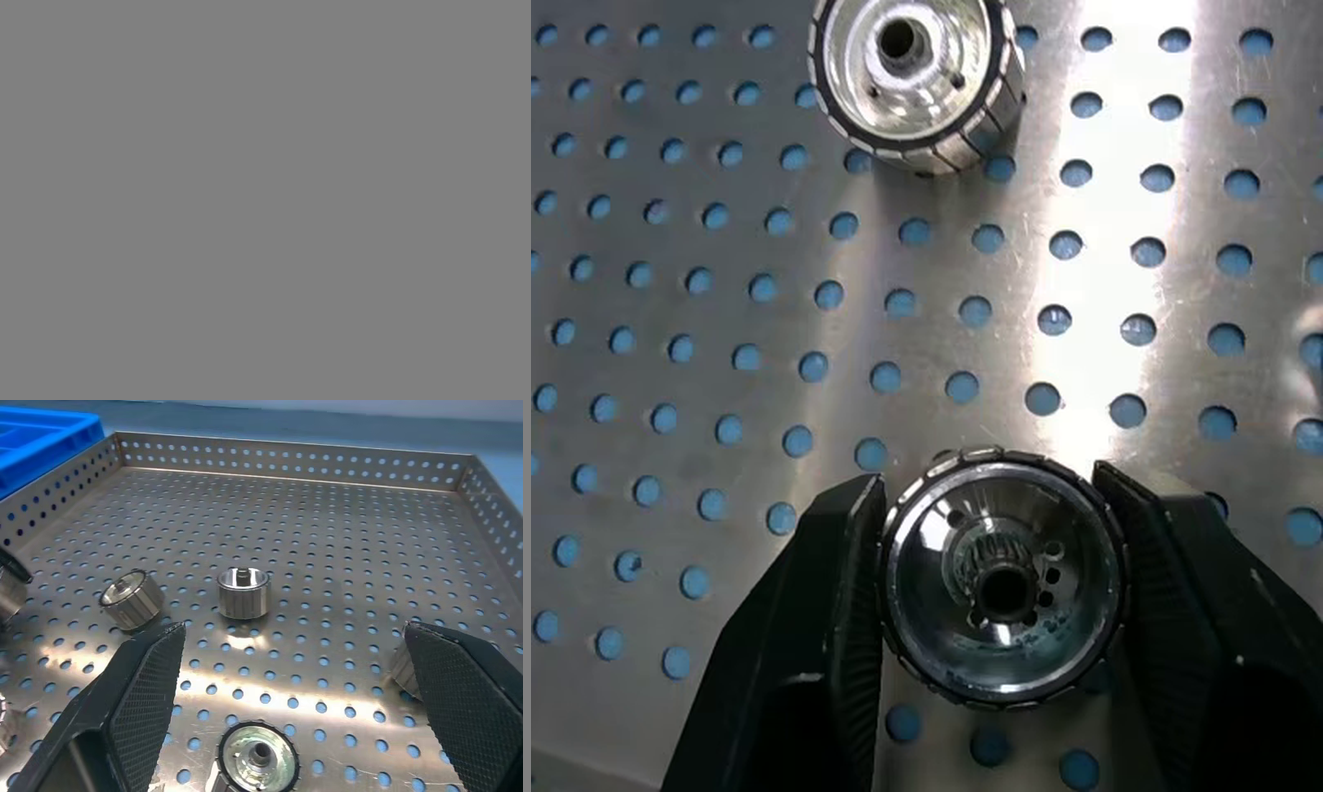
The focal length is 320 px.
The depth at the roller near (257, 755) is 135 mm.
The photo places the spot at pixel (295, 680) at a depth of 198 mm.
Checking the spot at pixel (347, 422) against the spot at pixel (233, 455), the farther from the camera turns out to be the spot at pixel (347, 422).
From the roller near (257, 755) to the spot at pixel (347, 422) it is 547 mm.
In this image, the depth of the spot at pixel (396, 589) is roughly 255 mm.
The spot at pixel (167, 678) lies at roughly 85 mm from the camera.
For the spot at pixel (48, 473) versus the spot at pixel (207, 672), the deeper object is the spot at pixel (48, 473).
